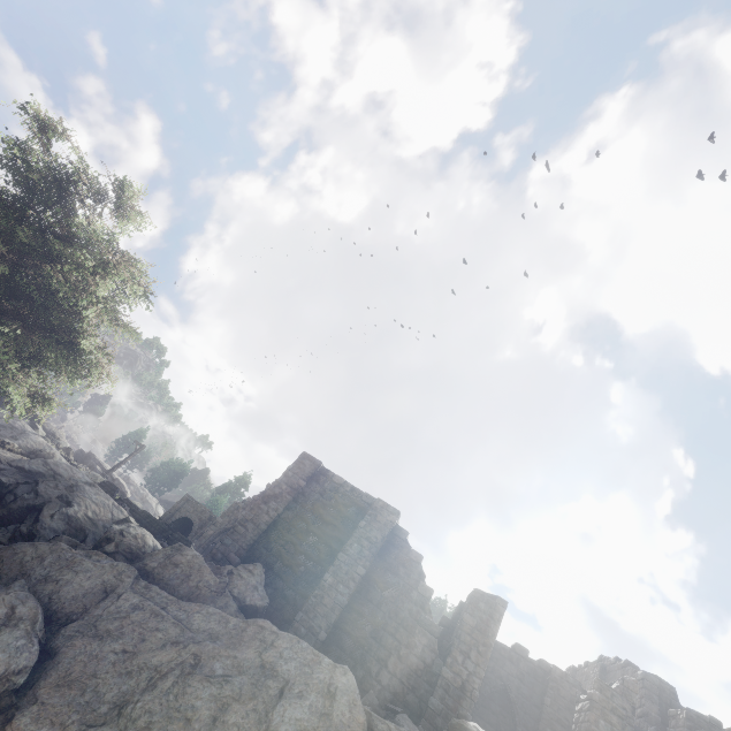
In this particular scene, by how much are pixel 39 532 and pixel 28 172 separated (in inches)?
524

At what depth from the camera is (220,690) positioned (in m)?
8.88

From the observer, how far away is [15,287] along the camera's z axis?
1240 centimetres

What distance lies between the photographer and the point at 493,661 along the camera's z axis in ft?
57.7

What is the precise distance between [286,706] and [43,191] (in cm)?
1809

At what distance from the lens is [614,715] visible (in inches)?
488

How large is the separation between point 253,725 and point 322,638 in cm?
583

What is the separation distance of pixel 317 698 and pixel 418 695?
601 centimetres

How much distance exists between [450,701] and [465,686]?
705mm

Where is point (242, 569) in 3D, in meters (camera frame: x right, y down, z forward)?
(-4.64, 7.71, 13.84)

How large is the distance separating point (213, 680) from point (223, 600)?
341cm

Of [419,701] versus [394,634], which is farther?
[394,634]

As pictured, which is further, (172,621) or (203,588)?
(203,588)

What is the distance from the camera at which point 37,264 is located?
11.4 meters

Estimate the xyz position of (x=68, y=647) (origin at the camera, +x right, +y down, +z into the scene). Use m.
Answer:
(-7.73, 7.37, 9.56)

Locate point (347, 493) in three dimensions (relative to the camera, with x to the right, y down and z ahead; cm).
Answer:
(-92, 640, 1827)

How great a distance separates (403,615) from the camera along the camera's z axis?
14588 mm

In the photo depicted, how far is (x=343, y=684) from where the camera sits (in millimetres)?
9376

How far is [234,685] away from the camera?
9.02m

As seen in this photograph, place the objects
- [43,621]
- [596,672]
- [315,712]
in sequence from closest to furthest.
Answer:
[315,712] → [43,621] → [596,672]

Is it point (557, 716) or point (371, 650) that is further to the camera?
point (557, 716)

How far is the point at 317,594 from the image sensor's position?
48.3 ft

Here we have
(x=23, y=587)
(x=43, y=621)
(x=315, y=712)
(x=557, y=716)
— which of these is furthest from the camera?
(x=557, y=716)
